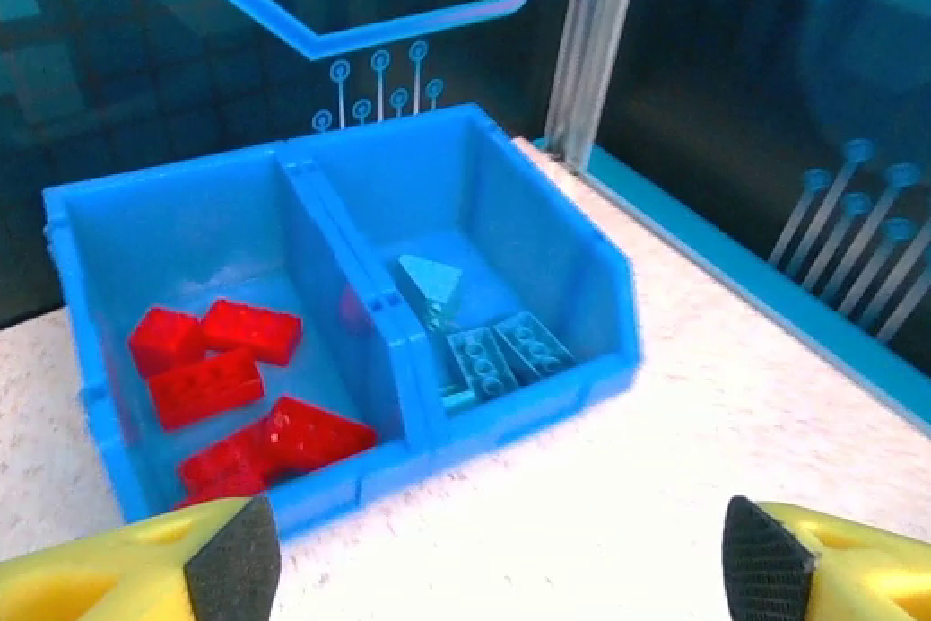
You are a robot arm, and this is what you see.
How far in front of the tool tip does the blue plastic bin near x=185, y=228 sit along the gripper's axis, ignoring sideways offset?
roughly 37.0 centimeters
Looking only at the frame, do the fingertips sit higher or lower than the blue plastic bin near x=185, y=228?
lower
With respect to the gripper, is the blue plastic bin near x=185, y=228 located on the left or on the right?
left
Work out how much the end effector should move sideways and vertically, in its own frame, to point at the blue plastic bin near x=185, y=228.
left 21.7 centimeters; down 11.2 centimeters
